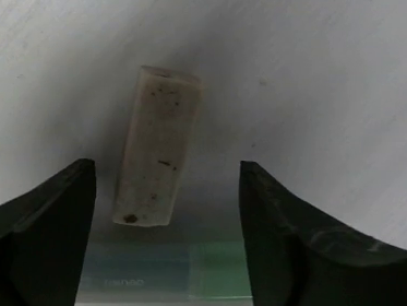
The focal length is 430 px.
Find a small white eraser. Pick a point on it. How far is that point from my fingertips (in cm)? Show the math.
Where the fingertips would meet: pixel (165, 170), depth ≈ 14.9 cm
Small white eraser: pixel (156, 142), depth ≈ 14.0 cm
Ahead = object depth - fingertip depth = 14.0 - 14.9 = -0.9 cm
Right of the fingertips ≈ -0.2 cm
Down from the fingertips ≈ -1.0 cm
Total distance = sqrt(ahead^2 + right^2 + down^2) = sqrt((-0.9)^2 + (-0.2)^2 + (-1.0)^2) = 1.4 cm
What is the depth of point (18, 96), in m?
0.138
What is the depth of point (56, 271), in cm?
10.7
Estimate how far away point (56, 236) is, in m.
0.107
